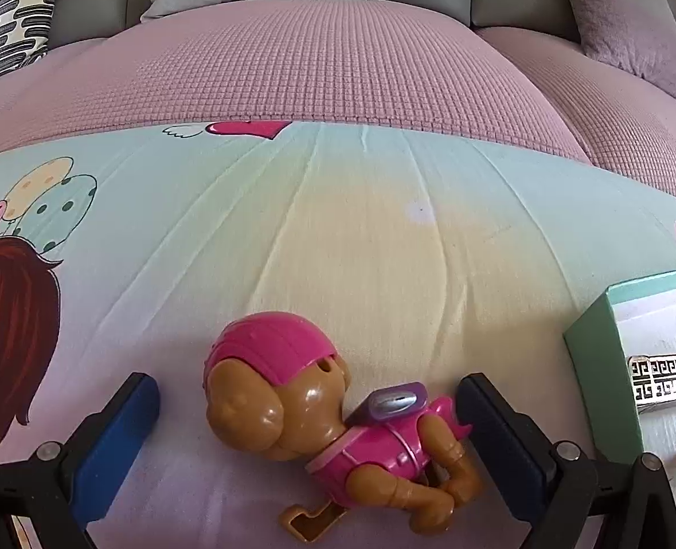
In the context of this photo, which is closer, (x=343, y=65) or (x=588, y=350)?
(x=588, y=350)

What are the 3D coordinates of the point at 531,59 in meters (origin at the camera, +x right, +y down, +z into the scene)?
(0.313, -0.334, 0.416)

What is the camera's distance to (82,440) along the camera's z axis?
0.061 meters

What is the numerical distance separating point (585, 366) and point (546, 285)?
0.040 meters

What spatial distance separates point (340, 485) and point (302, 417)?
2.2 centimetres

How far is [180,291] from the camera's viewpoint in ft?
0.400

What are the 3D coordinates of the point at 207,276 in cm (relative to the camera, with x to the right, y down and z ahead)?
(-4.9, 0.1, 12.6)

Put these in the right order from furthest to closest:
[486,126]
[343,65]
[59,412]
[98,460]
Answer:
[343,65], [486,126], [59,412], [98,460]

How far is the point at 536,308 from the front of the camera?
0.406ft

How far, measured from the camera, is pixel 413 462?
77 millimetres

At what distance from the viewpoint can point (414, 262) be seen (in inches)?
5.26

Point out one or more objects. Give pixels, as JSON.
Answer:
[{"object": "patterned block", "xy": [671, 377]}]

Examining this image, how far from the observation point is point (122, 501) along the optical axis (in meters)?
0.077

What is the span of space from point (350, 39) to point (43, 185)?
1.013 feet

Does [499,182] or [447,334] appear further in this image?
[499,182]

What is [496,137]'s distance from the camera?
0.756 ft

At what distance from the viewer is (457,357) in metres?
0.112

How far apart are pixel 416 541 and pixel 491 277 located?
99 mm
